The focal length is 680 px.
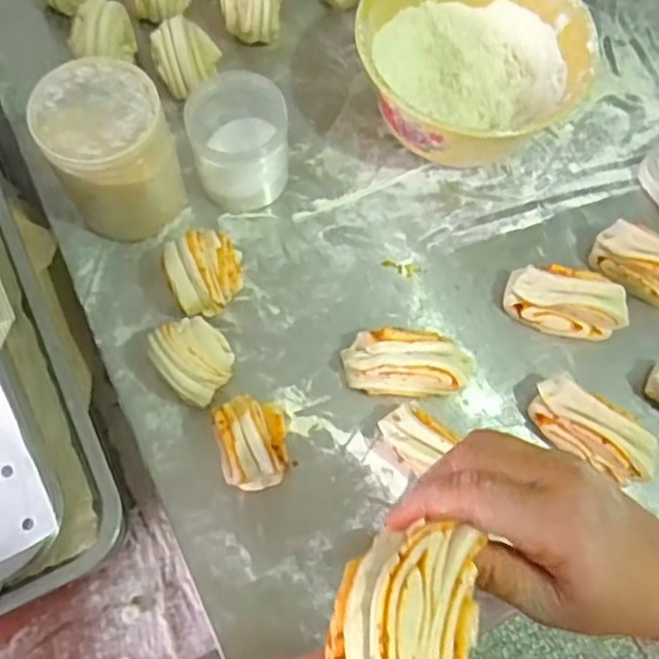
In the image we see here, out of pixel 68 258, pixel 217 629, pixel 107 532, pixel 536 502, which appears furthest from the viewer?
pixel 68 258

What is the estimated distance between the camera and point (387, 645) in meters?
0.25

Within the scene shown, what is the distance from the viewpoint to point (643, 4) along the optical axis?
2.426ft

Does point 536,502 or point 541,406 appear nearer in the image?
point 536,502

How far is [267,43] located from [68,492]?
480 millimetres

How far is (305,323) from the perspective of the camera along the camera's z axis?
0.59m

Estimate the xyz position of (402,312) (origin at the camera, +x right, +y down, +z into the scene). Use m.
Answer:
(0.063, -0.015, 0.590)

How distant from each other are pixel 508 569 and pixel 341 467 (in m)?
0.25

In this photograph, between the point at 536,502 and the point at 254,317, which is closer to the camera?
the point at 536,502

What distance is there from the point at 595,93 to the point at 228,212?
1.269ft

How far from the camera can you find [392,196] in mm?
630

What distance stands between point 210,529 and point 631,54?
627 mm

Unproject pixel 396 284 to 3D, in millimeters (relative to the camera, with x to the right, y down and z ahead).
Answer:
(59, -40, 601)

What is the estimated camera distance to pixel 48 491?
39.6 cm

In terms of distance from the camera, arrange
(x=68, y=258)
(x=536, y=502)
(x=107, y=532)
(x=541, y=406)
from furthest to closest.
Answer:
(x=68, y=258)
(x=541, y=406)
(x=107, y=532)
(x=536, y=502)

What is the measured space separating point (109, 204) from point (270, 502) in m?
0.27

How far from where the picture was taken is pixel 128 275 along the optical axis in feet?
1.96

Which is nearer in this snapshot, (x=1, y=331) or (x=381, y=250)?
(x=1, y=331)

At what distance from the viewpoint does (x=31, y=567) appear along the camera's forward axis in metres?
0.42

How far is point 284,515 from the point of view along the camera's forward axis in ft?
1.72

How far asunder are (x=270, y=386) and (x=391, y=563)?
303 millimetres

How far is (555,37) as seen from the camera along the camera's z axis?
2.075ft

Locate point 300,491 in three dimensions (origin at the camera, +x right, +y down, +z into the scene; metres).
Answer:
(-0.022, 0.126, 0.531)
